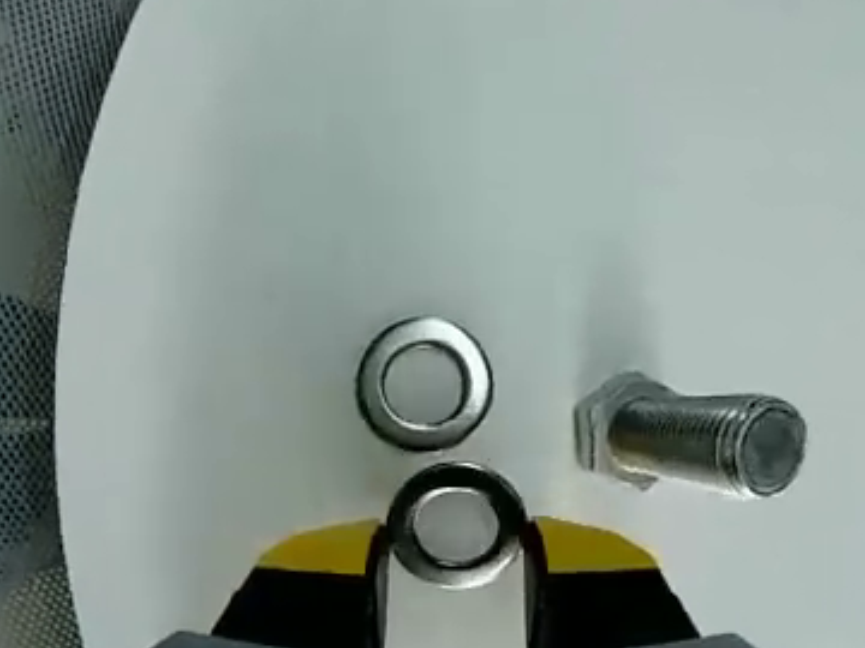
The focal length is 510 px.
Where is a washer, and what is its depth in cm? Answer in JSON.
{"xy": [428, 330], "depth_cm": 14.1}
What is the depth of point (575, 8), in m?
0.166
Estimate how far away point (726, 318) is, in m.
0.148
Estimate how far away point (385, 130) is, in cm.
15.2
